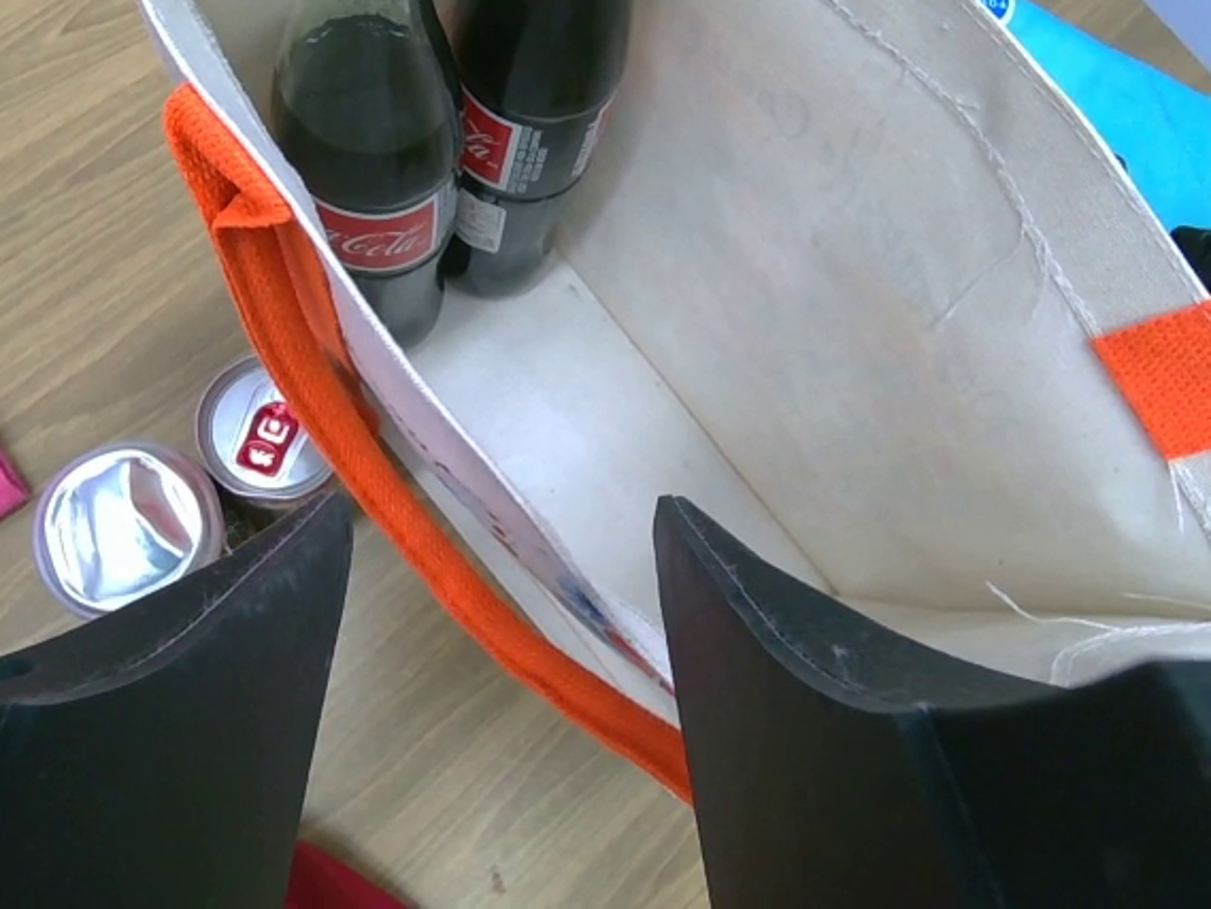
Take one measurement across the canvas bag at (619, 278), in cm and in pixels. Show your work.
Actual span ≈ 23.0 cm
Edges: (270, 371), (1106, 149)
Span in pixels = sqrt((1106 - 270)^2 + (371 - 149)^2) = 865 px
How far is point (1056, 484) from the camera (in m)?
0.258
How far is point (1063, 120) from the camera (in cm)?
21.2
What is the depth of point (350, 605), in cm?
39.9
